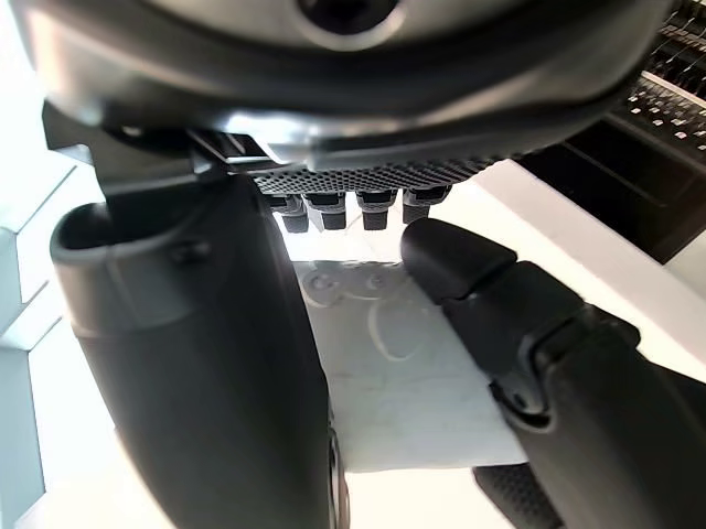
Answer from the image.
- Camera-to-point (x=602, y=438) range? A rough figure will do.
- about 6 centimetres
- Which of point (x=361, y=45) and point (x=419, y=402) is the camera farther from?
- point (x=419, y=402)
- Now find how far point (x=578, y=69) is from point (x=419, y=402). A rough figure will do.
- about 8 centimetres
